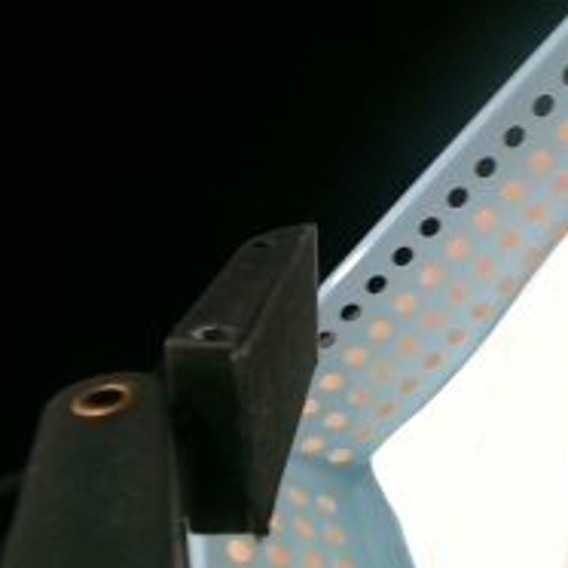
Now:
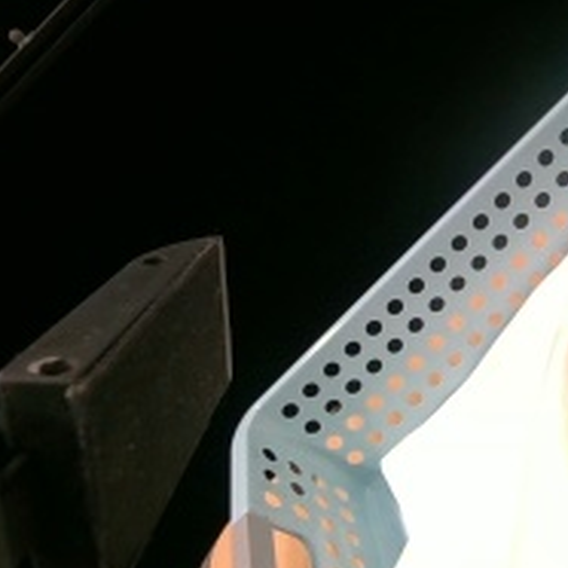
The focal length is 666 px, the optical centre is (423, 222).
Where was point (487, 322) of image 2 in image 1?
[496, 284]
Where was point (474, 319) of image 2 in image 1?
[481, 281]
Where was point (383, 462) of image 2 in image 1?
[373, 459]
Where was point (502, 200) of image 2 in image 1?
[514, 133]
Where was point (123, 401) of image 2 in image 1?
on the gripper
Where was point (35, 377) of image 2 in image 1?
on the gripper
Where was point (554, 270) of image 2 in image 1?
out of view
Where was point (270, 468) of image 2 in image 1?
hidden
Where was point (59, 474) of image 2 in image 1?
on the gripper
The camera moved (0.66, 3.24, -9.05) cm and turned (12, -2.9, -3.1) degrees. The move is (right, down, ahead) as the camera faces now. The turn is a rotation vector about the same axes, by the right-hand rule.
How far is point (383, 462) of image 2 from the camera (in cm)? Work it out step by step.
Match in image 1: (373, 459)
Lens distortion: small
With the camera's turn undone = (373, 459) rotated by (-12, 2.9, 3.1) degrees = (385, 628)
Disparity in y = 628 - 462 = 166 px
Pixels from centre = 628 - 222 = 406 px
Depth = (focal length * move down - pixels from centre * move ahead) / disparity = (666 * 3.24 - 406 * (-9.05)) / 166 = (2157.84 - (-3674.3)) / 166 = 5832.14 / 166 = 35.1 cm
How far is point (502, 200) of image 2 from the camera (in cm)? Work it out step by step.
Match in image 1: (514, 133)
Lens distortion: small
With the camera's turn undone = (514, 133) rotated by (-12, 2.9, 3.1) degrees = (549, 279)
Disparity in y = 279 - 200 = 79 px
Pixels from centre = 279 - 222 = 57 px
Depth = (focal length * move down - pixels from centre * move ahead) / disparity = (666 * 3.24 - 57 * (-9.05)) / 79 = (2157.84 - (-515.85)) / 79 = 2673.69 / 79 = 33.8 cm
